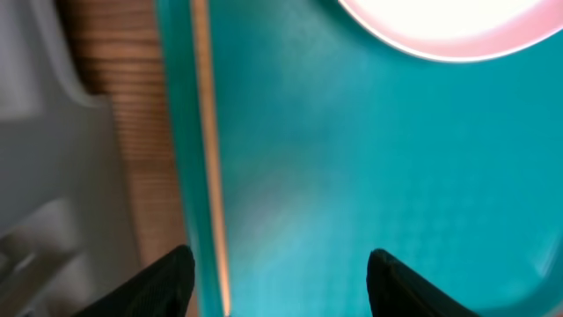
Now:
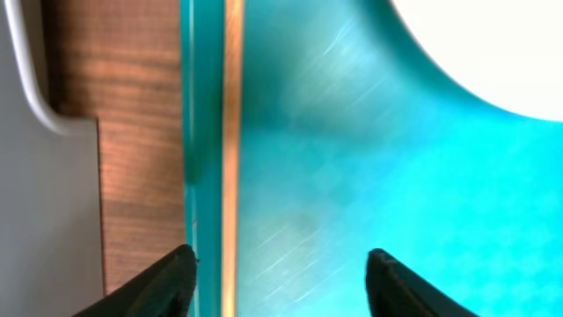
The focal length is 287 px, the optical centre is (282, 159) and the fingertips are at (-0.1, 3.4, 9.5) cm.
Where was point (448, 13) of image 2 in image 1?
out of view
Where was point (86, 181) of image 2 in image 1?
[111, 144]
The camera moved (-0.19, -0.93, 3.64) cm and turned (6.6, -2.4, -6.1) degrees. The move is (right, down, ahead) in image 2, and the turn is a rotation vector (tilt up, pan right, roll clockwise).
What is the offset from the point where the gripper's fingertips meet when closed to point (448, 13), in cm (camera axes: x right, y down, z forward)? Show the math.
Match in image 1: out of view, so can't triangulate
Depth by eye ≈ 11.5 cm
Right of the camera = (x - centre x) × depth / focal length = (448 - 282) × 11.5 / 287 = 6.7 cm
Down from the camera = (y - centre y) × depth / focal length = (13 - 159) × 11.5 / 287 = -5.9 cm
From the fingertips = (right, down, depth) - fingertips = (6.7, -5.9, 11.5) - (-0.1, 3.4, 9.5) = (6.8, -9.3, 2.0) cm
Between the fingers? no
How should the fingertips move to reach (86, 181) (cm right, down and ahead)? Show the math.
Match in image 1: (111, 144)
Lens distortion: small
Without the rotation = (111, 144) rotated by (-6.6, 2.4, 6.1) degrees = (128, 160)
Parallax in x = 128 - 86 = 42 px
Pixels from centre = 128 - 282 = -154 px
Depth = (focal length × move right - pixels from centre × move ahead) / parallax = (287 × (-0.19) - (-154) × 3.64) / 42 = (-54.53 - (-560.56)) / 42 = 506.03 / 42 = 12.0 cm
Right of the camera = (x - centre x) × depth / focal length = (86 - 282) × 12.0 / 287 = -8.2 cm
Down from the camera = (y - centre y) × depth / focal length = (181 - 159) × 12.0 / 287 = 0.9 cm
From the fingertips = (right, down, depth) - fingertips = (-8.2, 0.9, 12.0) - (-0.1, 3.4, 9.5) = (-8.1, -2.5, 2.5) cm
Between the fingers? no
